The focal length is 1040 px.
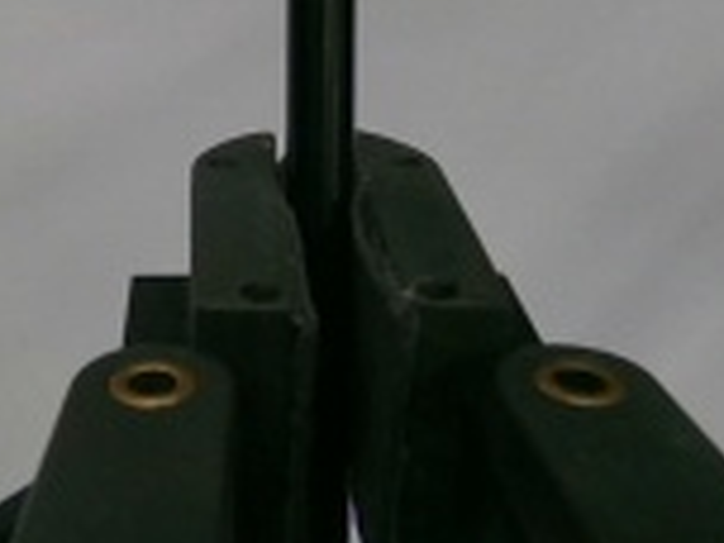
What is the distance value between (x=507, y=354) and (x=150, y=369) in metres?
0.026

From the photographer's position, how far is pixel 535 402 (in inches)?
2.87

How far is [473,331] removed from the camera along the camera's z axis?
7.9 centimetres

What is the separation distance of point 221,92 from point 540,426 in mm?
186

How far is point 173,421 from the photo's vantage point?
0.221 ft

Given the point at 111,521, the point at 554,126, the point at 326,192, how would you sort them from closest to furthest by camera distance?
the point at 111,521
the point at 326,192
the point at 554,126

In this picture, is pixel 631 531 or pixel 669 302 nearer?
pixel 631 531

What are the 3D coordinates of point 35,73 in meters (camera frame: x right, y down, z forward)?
(-0.078, -0.047, 0.237)

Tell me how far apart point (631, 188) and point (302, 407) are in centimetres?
18.1

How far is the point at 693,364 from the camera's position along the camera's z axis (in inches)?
8.67

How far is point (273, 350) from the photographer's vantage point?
0.077 m

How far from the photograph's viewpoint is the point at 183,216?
0.220 m

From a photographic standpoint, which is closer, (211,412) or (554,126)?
(211,412)

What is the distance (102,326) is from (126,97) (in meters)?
0.063

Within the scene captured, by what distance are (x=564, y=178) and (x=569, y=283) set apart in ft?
0.097

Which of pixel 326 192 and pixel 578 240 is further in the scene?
pixel 578 240

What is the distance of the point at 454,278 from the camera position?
3.18 inches

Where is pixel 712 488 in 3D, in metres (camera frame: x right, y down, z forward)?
(0.020, 0.013, 0.067)

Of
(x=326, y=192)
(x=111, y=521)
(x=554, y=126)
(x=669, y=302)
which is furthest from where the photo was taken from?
(x=554, y=126)

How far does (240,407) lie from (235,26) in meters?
0.195

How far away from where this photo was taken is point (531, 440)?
7.0 centimetres

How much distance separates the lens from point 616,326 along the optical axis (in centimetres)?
22.3

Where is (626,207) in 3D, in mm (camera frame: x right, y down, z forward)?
(58, -15, 243)
